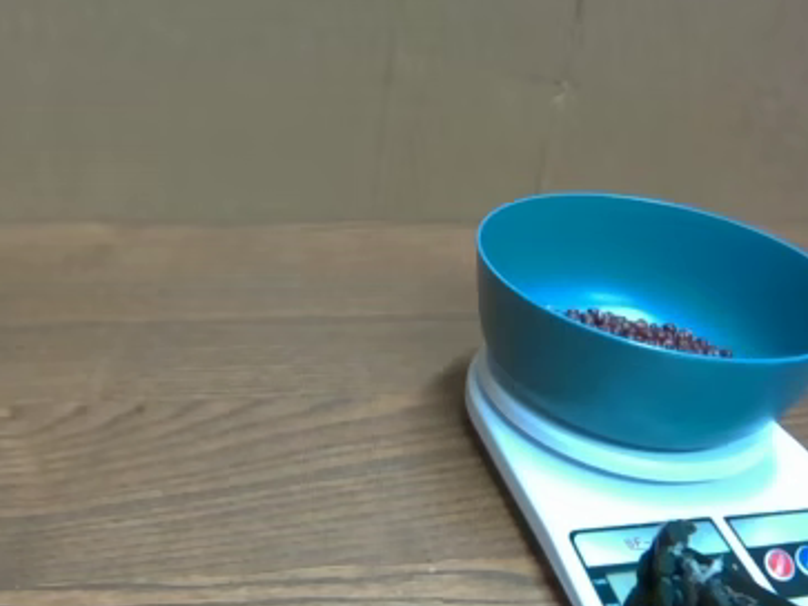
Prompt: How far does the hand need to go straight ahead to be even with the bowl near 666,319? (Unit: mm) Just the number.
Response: 296

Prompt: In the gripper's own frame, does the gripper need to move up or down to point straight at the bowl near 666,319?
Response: down

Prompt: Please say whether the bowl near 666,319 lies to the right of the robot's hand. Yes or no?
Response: yes

